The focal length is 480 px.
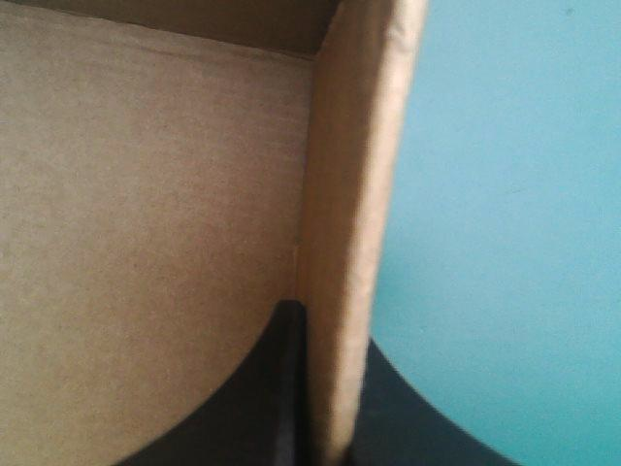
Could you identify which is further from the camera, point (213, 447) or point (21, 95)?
point (21, 95)

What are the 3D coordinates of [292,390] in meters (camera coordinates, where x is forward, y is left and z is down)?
(0.080, 0.003, 0.030)

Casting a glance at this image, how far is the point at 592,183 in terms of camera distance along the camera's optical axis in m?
0.169

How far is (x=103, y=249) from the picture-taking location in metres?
0.149

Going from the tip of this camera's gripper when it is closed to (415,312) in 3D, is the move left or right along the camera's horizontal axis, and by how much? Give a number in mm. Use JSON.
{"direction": "right", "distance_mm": 36}

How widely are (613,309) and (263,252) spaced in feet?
0.417

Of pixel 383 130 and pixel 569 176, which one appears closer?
pixel 383 130

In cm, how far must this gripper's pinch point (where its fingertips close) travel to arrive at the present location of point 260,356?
3.4

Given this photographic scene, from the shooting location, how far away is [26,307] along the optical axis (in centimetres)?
15.1

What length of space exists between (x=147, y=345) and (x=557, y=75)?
16.3 centimetres

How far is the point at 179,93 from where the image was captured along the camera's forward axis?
0.472 feet

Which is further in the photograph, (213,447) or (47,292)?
(47,292)

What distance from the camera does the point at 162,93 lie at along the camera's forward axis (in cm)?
14.4

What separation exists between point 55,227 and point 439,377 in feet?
0.445

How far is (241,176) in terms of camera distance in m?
0.148

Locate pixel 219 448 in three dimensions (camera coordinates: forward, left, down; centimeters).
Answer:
(6.2, 1.2, 3.1)

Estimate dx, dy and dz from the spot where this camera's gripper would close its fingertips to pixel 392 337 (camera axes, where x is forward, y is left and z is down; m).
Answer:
(0.044, -0.027, 0.012)

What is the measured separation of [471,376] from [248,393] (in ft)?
0.383

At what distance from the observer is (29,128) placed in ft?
0.476

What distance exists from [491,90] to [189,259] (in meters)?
0.115

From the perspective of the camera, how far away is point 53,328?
152 millimetres

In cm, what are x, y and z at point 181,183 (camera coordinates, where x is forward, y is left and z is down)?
(14.7, 3.9, -0.8)

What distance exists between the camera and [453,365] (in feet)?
0.554

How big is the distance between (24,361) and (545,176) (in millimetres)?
183

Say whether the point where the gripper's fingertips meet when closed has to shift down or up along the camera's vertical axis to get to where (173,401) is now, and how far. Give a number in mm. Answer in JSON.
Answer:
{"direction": "down", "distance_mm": 30}
